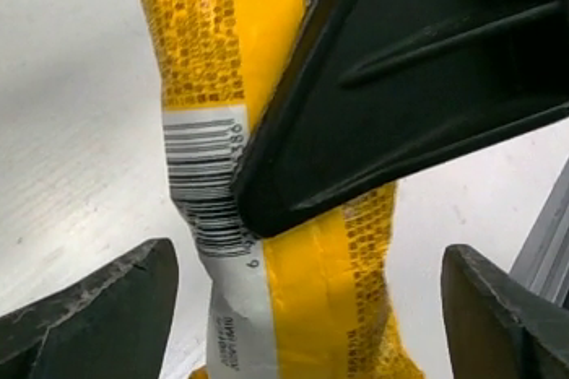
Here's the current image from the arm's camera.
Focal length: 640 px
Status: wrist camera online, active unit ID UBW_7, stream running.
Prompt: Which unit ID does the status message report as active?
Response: UBW_7

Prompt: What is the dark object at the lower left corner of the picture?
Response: A black gripper finger

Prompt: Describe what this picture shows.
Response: A yellow and white wrapped package with a printed barcode sits over a pale surface. A dark gripper part reaches in from the upper right and covers some of the package. Two more dark finger tips show at the lower left and lower right.

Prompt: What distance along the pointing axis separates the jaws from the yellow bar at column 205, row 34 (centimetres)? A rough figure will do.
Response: 2

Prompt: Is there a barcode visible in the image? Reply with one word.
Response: Yes

